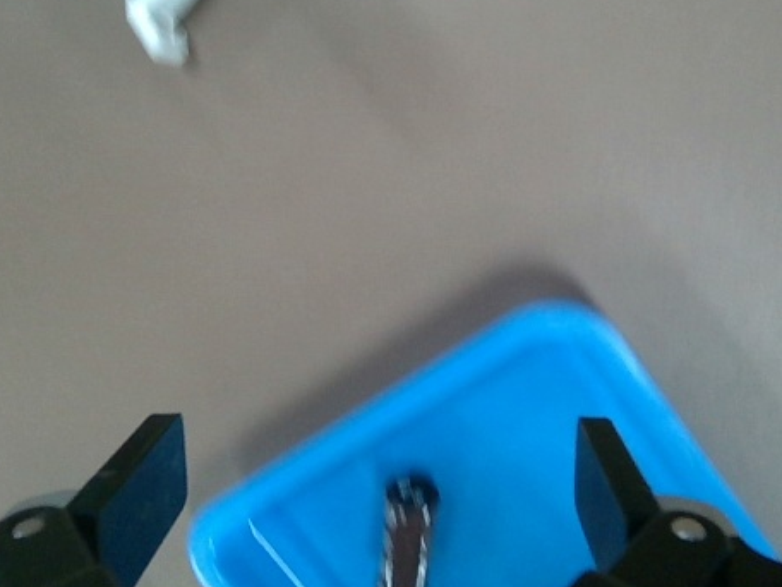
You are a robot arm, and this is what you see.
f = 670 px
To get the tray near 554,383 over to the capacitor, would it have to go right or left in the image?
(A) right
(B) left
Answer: (B) left
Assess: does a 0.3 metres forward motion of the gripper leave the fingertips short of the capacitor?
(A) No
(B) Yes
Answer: (A) No
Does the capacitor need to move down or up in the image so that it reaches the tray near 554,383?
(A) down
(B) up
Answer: (B) up
